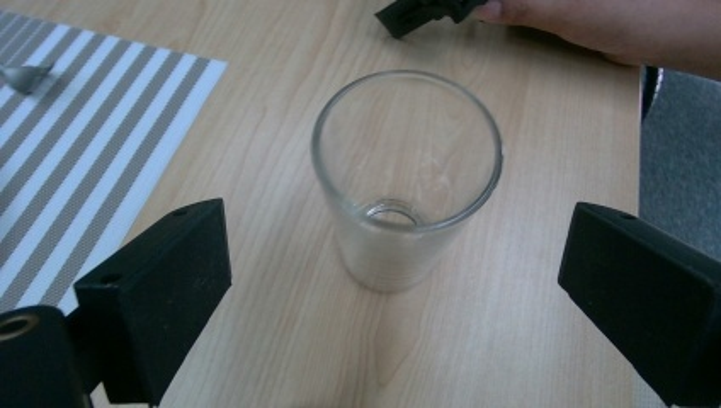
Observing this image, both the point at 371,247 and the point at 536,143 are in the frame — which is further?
the point at 536,143

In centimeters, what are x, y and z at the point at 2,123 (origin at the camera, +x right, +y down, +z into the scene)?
(-25.2, -5.7, 25.9)

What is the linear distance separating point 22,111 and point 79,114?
4.1 cm

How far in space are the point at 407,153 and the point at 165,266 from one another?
12.9 cm

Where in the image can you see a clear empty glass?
[407,179]

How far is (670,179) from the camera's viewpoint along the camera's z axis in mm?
900

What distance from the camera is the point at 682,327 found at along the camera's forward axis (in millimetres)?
66

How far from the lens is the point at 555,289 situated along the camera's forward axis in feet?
0.695

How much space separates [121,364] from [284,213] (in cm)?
17.0

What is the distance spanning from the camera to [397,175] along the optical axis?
7.87 inches

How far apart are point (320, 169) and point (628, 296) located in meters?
0.087

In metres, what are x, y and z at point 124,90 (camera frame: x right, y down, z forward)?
(-0.173, -0.084, 0.270)

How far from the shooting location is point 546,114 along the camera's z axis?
260 mm

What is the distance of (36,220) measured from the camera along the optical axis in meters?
0.229

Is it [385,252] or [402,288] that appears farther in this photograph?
[402,288]

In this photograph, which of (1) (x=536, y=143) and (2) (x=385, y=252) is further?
(1) (x=536, y=143)

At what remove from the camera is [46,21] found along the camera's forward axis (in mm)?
299

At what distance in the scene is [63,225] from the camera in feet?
0.747
